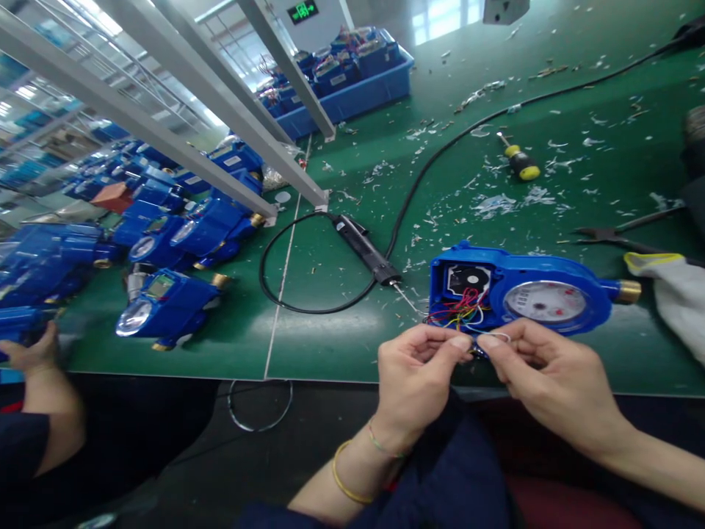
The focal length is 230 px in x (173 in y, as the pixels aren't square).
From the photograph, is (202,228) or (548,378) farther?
(202,228)

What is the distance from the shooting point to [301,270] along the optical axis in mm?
431

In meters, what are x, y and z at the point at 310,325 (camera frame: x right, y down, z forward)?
(-0.065, 0.127, 0.369)

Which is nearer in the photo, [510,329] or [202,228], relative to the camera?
[510,329]

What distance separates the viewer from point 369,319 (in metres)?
0.335

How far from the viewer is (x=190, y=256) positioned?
563 millimetres

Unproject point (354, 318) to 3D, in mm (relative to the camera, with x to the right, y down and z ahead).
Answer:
(4, 108, 344)

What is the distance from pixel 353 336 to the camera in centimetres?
32.9

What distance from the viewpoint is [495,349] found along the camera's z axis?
0.596 feet

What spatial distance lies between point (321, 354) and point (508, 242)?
338 mm

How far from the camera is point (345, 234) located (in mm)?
387

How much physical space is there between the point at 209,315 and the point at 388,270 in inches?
14.90

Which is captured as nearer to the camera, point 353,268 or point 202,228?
point 353,268

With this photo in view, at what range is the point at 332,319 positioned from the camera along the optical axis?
35.8 cm

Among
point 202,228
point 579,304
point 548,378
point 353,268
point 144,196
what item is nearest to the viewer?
point 548,378

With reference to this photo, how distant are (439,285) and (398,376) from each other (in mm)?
124

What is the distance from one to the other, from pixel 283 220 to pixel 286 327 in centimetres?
30.3

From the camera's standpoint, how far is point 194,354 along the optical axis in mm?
433

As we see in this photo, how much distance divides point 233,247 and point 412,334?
0.434m

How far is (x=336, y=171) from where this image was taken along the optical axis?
0.538m

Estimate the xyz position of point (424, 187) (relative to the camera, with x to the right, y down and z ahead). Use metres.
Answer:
(0.132, -0.187, 0.417)

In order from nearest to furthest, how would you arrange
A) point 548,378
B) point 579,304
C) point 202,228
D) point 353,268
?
point 548,378
point 579,304
point 353,268
point 202,228

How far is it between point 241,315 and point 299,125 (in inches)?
26.30
